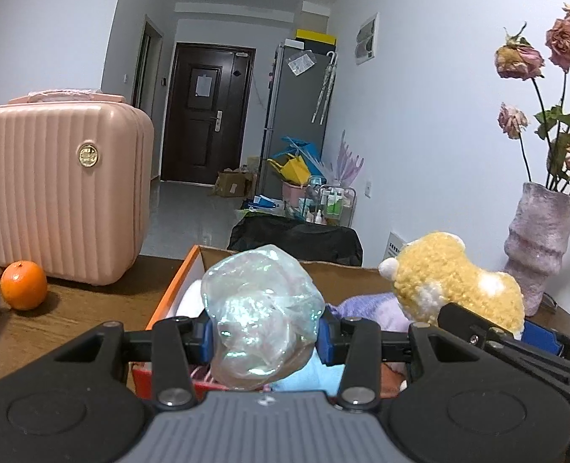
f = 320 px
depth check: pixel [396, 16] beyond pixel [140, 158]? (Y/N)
Y

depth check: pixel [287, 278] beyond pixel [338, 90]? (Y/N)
N

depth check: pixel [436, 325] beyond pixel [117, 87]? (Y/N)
N

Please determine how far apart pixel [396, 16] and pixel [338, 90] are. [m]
Approx. 1.11 metres

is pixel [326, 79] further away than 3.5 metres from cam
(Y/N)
N

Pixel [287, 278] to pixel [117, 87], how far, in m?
Approx. 3.06 metres

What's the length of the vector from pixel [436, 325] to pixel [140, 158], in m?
Approx. 0.38 metres

